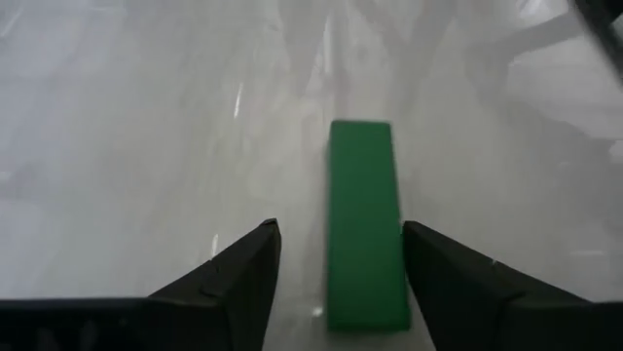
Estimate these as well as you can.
Input: Does the green block surpass 0.5 inches in width?
Output: Yes
Input: Length of the green block (longest side)?
Output: 3.1 inches
Input: From the camera, how far is the green block?
Output: 3.9 inches
